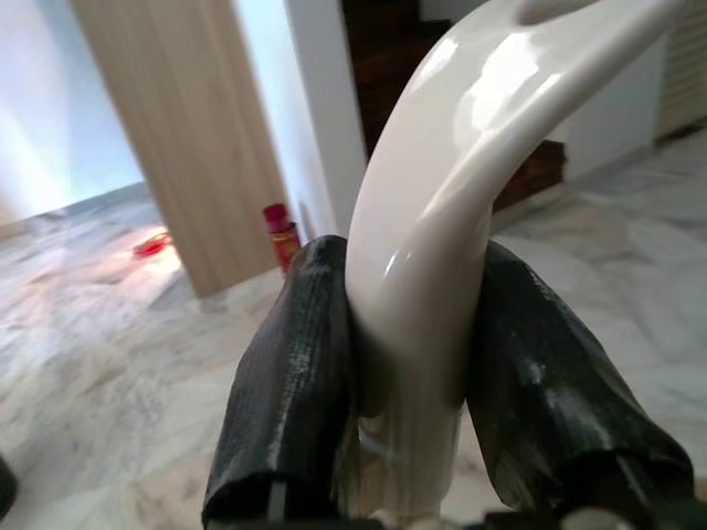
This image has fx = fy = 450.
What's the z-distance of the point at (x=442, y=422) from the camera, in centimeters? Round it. Estimated at 8 cm.
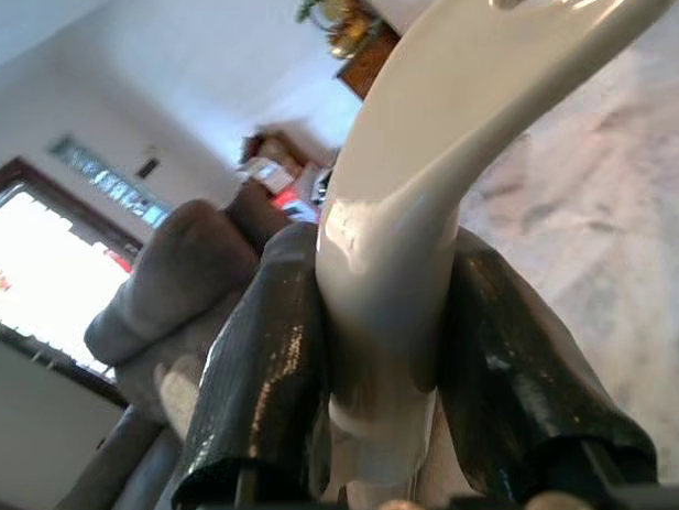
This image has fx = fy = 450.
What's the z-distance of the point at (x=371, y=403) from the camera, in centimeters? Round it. Estimated at 8 cm.
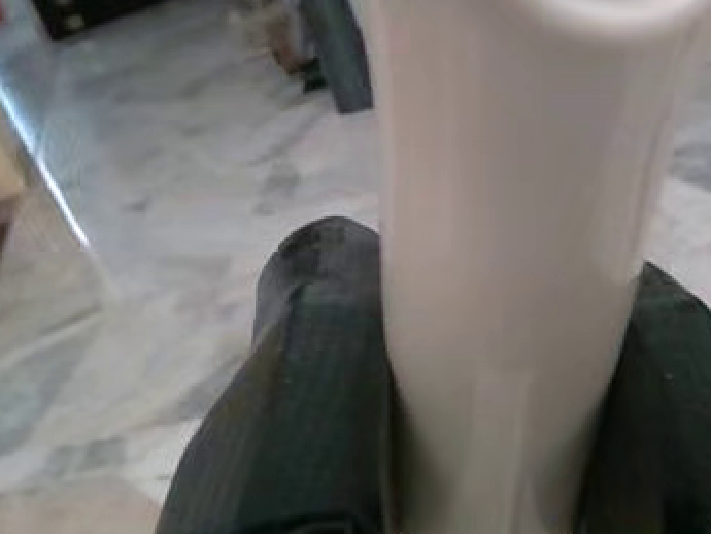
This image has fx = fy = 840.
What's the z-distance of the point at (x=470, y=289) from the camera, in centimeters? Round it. Estimated at 6 cm.
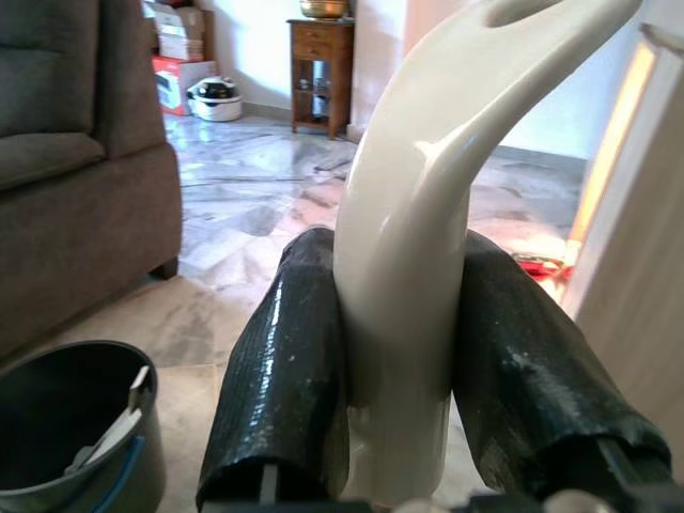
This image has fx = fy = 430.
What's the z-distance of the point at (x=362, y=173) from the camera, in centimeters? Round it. Estimated at 7 cm.
